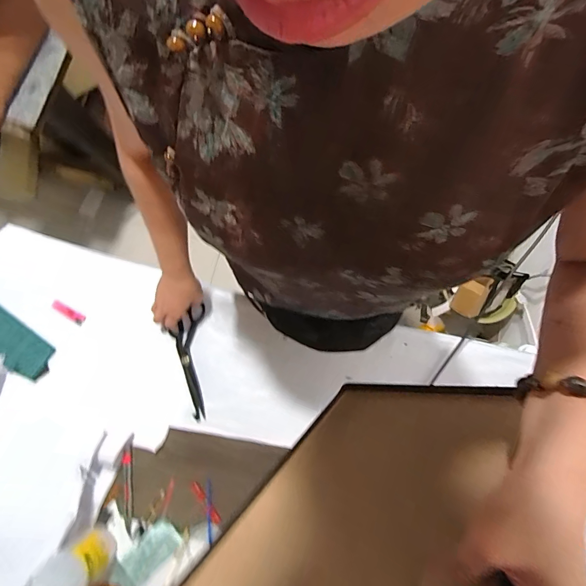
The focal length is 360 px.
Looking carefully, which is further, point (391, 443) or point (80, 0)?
point (391, 443)

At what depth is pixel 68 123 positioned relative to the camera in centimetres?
114.8

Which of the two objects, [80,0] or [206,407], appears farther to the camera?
[206,407]

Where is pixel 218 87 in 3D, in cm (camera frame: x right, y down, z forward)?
(-4.1, -11.3, 19.6)

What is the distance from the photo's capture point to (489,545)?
222mm

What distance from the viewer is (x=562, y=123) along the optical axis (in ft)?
0.595

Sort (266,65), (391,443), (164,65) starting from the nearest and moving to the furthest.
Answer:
(266,65), (164,65), (391,443)

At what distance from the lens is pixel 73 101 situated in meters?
1.143

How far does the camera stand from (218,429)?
692 millimetres

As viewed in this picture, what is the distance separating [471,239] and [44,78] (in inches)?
39.12

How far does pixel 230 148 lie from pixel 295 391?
1.874ft

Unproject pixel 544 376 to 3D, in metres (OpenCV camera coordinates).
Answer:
(0.193, 0.064, 0.274)

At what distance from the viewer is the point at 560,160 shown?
197 mm

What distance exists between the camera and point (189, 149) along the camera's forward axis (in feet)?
0.750

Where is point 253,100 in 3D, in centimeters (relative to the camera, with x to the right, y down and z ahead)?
(-2.1, -10.4, 19.2)

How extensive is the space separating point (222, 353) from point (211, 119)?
0.568 metres

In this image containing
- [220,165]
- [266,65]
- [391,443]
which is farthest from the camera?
[391,443]

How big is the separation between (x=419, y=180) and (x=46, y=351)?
31.98 inches

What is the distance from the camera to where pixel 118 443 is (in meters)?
0.670

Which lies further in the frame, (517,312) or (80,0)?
(517,312)

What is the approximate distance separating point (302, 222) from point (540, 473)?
0.229 meters

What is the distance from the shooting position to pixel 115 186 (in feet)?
5.035

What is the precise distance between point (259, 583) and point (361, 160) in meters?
0.338
